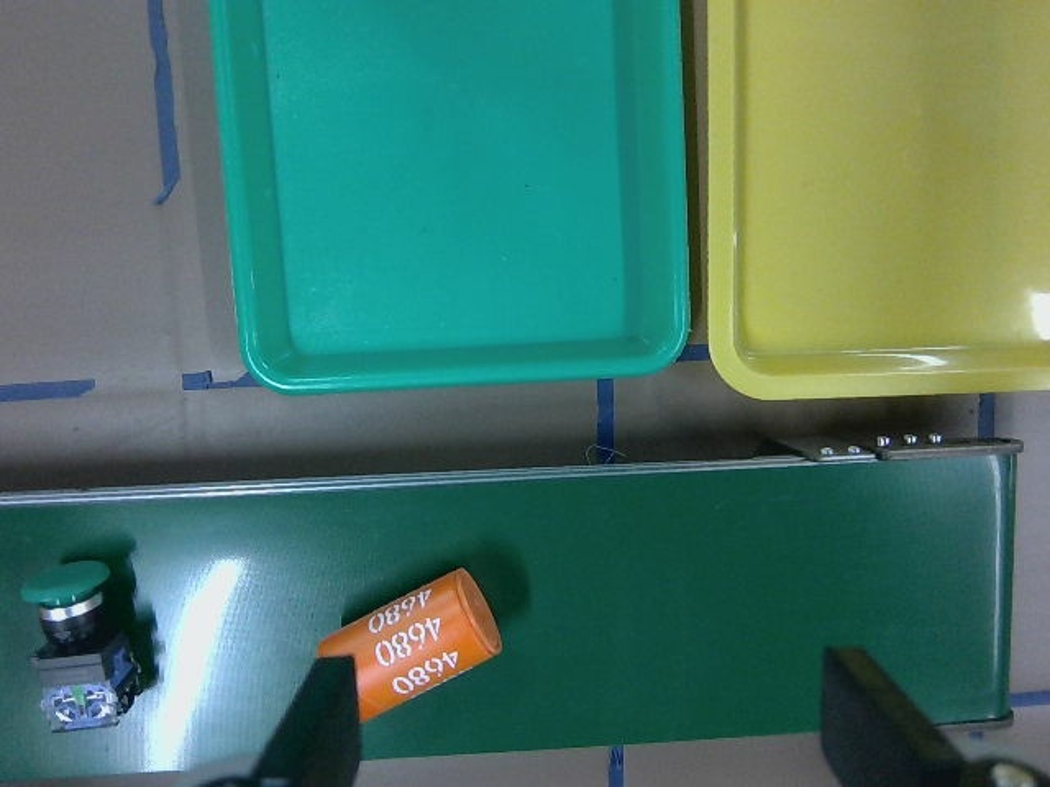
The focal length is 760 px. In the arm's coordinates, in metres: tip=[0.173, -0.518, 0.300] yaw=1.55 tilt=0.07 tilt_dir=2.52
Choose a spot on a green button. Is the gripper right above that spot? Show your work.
Green button: pixel (71, 582)
Going straight down, the gripper lands at: (535, 482)
Gap right in the picture ≈ -0.235 m
Gap up in the picture ≈ -0.044 m
Picture right, in the arm's axes = (cos(yaw), sin(yaw)) = (cos(1.55), sin(1.55)) = (0.021, 1.000)
Picture up, in the arm's axes = (-sin(yaw), cos(yaw)) = (-1.000, 0.021)
Move = gap right × picture right + gap up × picture up = -0.235 × (0.021, 1.000) + (-0.044) × (-1.000, 0.021) = (0.039, -0.236) m
Goal = tip + move = (0.173, -0.518) + (0.039, -0.236) = (0.212, -0.754) m
Distance to move = √(0.039² + (-0.236)²) = 0.239 m
Lined up (within 0.02 m)? 0.239 ≥ 0.02, so no
